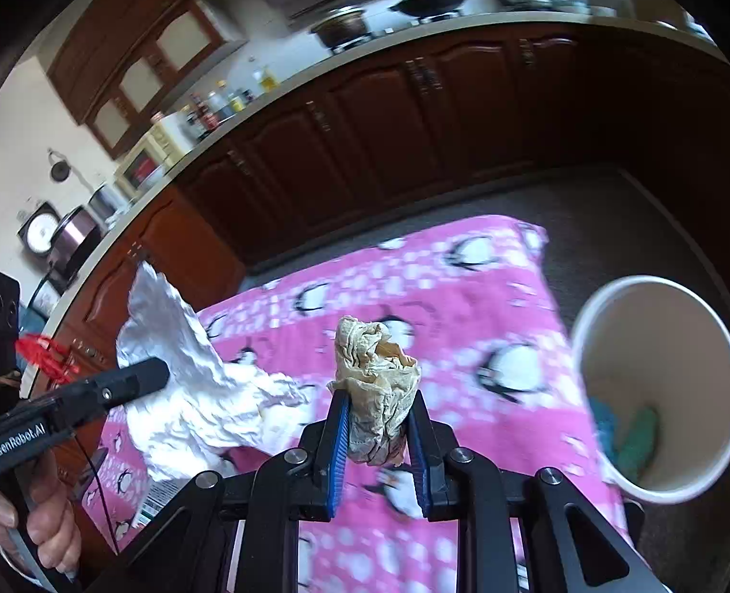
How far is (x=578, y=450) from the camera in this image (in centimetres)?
13.4

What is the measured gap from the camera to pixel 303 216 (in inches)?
53.01

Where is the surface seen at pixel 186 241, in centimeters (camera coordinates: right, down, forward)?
(-84.2, -27.7, 120.4)

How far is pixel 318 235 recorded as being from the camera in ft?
4.668

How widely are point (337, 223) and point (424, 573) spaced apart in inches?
53.79

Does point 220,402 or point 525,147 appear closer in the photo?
point 220,402

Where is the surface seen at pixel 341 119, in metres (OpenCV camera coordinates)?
(-0.093, -0.693, 1.001)

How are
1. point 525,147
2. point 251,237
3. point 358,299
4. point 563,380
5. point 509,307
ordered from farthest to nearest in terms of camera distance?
point 251,237 → point 525,147 → point 358,299 → point 509,307 → point 563,380

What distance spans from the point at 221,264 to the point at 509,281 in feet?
4.781

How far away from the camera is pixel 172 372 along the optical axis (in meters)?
0.130

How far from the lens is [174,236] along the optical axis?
1.135 metres

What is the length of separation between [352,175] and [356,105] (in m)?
0.319

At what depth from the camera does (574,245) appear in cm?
85.9

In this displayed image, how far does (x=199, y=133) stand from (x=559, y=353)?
176.6 cm

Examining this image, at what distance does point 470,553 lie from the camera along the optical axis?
0.127 ft

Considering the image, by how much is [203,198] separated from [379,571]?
5.002 ft

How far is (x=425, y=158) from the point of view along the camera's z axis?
3.645 ft

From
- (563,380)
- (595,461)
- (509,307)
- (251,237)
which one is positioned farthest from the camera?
(251,237)

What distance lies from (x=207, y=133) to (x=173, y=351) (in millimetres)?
1634

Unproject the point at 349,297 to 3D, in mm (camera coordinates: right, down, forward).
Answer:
(-17, 2, 328)

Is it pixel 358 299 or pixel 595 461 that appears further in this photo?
pixel 358 299

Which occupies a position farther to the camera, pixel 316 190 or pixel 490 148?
pixel 316 190

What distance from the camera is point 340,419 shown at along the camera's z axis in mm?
94
